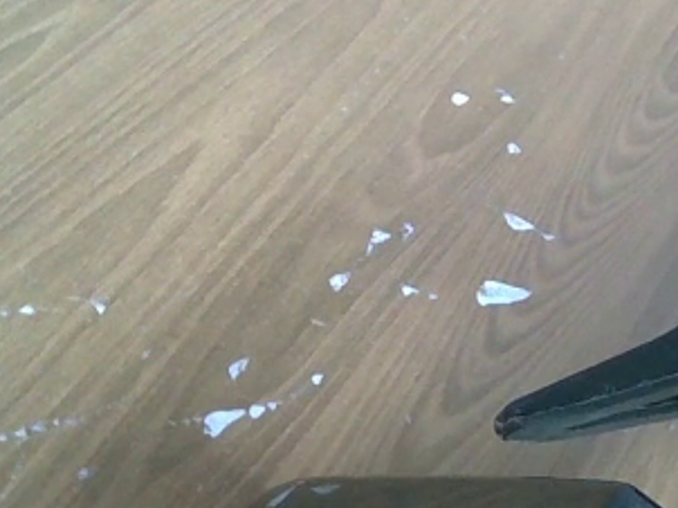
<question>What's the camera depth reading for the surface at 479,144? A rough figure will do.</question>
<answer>around 37 cm</answer>
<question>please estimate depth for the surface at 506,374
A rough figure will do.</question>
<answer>around 32 cm</answer>
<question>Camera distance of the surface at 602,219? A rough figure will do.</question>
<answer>around 36 cm</answer>
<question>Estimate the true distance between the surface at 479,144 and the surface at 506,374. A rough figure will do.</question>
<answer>around 10 cm</answer>
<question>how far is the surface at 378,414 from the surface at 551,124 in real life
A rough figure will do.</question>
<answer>around 16 cm</answer>
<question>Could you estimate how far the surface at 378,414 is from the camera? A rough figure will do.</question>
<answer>around 30 cm</answer>
